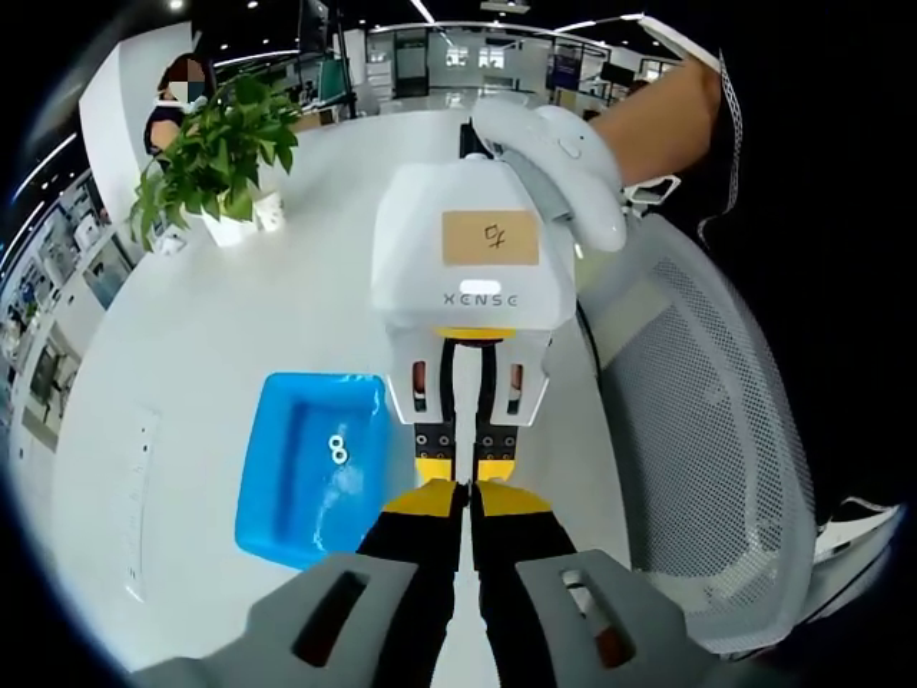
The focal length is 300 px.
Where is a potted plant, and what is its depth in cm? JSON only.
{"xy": [250, 135], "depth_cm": 31.6}
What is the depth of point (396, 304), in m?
0.082
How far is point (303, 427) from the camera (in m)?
0.265
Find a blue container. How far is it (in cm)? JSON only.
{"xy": [307, 508], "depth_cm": 21.8}
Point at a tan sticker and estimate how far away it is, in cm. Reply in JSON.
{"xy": [479, 237], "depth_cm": 7.6}
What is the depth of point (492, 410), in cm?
15.5
